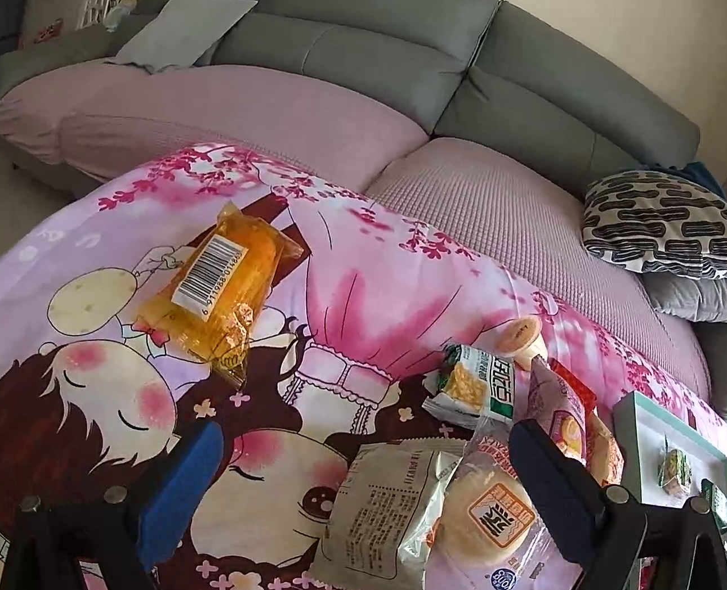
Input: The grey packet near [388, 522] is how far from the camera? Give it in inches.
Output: ~4.9 inches.
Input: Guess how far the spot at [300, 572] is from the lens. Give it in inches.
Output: ~5.0 inches.
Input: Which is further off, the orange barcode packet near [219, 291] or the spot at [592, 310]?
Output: The spot at [592, 310].
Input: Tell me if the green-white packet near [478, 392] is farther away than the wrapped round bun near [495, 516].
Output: Yes.
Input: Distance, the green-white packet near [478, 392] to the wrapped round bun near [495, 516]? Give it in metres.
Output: ~0.084 metres.
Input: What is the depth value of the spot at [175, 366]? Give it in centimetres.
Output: ~17.8 centimetres.
